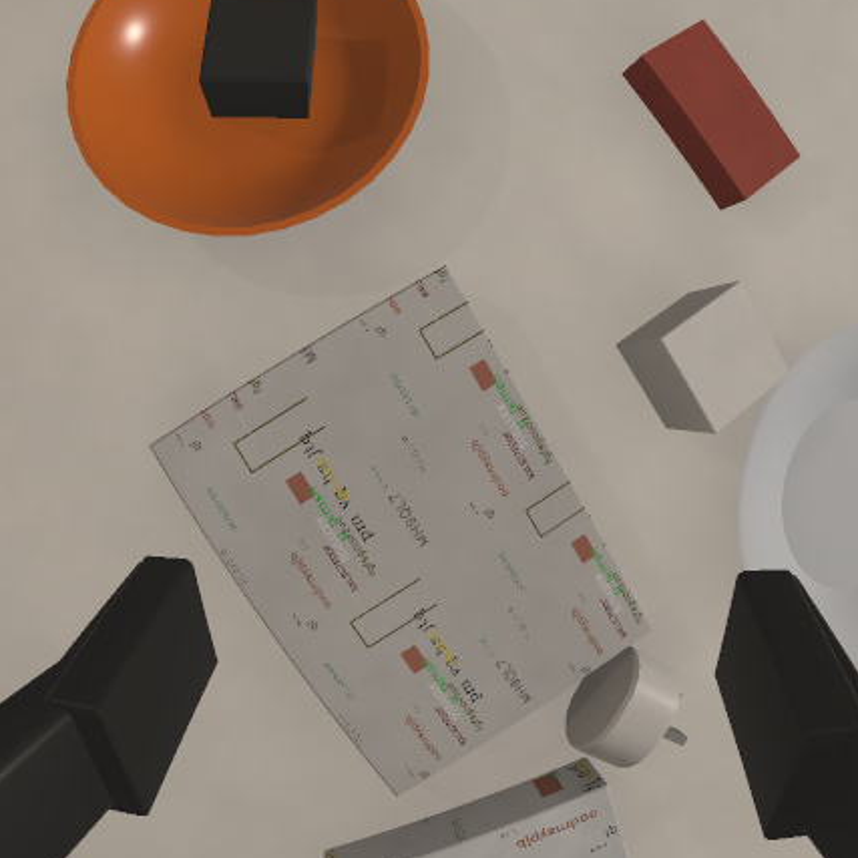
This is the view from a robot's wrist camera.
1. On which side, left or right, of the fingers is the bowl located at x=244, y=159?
My answer: left.
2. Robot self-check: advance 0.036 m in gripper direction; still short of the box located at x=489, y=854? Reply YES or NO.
YES
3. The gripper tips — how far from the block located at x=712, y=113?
About 23.2 cm.
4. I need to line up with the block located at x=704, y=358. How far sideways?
7.6 cm to the right or so.
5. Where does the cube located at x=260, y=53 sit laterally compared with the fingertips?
My estimate is 7.2 cm to the left.
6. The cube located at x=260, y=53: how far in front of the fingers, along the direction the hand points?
13.5 cm forward.
